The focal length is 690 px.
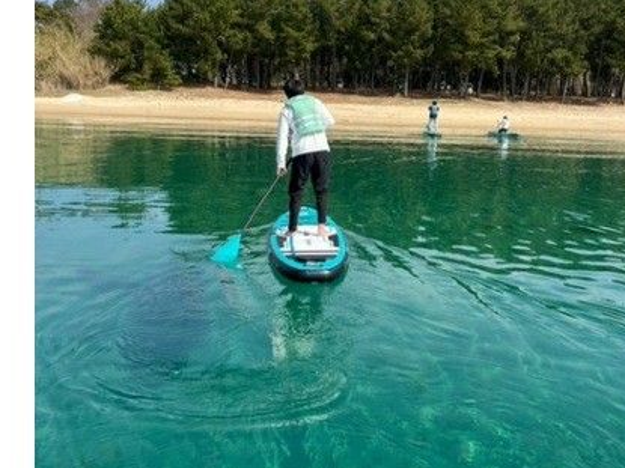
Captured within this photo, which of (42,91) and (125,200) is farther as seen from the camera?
(42,91)

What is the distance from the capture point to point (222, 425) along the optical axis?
5409 mm

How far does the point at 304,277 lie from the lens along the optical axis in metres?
8.99

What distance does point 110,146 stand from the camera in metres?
28.5

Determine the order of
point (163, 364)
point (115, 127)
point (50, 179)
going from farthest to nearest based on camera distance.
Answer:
point (115, 127) → point (50, 179) → point (163, 364)

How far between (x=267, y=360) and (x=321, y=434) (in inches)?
57.0

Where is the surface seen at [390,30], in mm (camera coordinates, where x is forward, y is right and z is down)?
(62211, 7193, -18729)

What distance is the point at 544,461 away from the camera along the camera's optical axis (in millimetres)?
4982

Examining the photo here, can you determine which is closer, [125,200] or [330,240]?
[330,240]

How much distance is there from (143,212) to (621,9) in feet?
213

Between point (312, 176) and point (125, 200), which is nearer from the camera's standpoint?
point (312, 176)

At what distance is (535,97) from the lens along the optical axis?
221 ft

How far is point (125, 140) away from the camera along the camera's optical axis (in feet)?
103

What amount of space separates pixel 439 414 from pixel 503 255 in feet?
19.3

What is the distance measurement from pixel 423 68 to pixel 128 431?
6428cm

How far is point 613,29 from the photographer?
65076 millimetres

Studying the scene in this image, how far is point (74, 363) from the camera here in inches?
260

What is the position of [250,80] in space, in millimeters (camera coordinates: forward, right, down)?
(71982, -6408, -16067)

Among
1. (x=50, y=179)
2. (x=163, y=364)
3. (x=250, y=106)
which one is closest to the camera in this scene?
(x=163, y=364)

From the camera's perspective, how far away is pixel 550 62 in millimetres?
63766

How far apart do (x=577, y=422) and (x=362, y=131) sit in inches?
1383

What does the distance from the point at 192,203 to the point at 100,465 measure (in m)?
10.8

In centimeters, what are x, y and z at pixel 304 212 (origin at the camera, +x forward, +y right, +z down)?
(1183, -12, -37)
